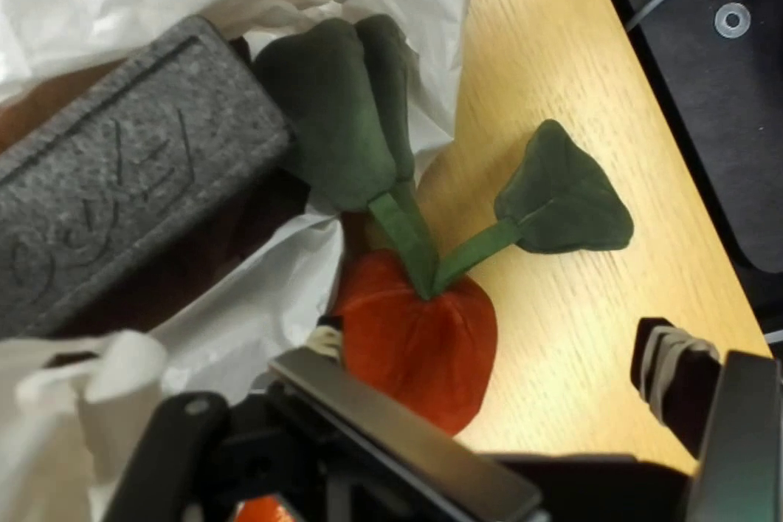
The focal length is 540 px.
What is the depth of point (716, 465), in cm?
8.2
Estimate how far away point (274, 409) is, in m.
0.11
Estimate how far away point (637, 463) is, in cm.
9.4
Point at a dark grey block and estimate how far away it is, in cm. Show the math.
Position in the image: (99, 183)
Edge pixels: (33, 132), (136, 268)
Size in the image = sqrt((136 - 33)^2 + (268 - 132)^2) = 171 px
Actual size: about 5.1 cm
Depth = focal length * actual size / size in the image = 540 * 5.1 / 171 = 16.1 cm
